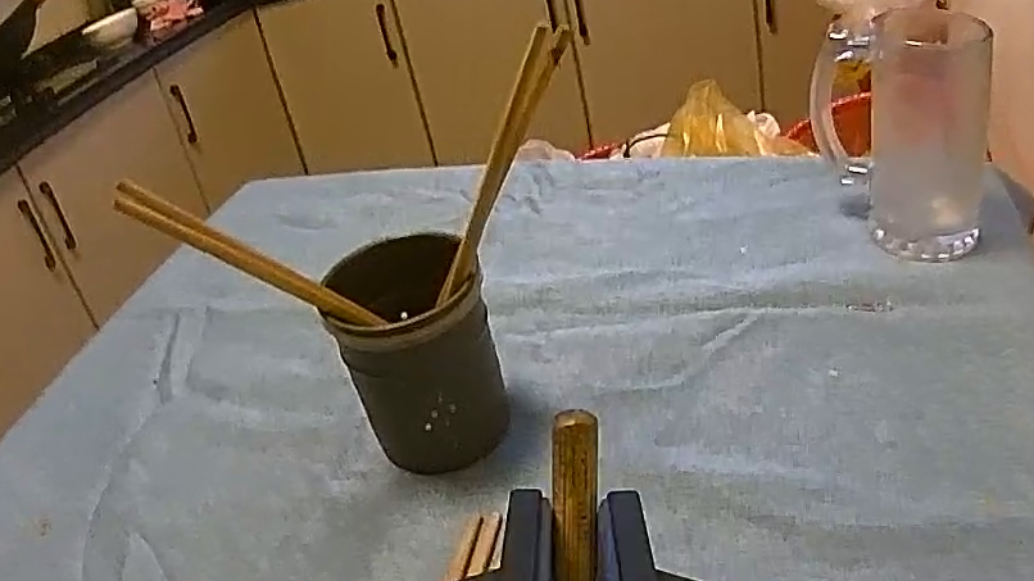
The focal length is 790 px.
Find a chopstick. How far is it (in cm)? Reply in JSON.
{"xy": [535, 68], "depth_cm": 32.6}
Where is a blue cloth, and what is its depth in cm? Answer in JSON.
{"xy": [856, 439], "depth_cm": 37.4}
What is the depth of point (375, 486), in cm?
40.2
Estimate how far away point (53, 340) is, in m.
1.130
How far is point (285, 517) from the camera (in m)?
0.393
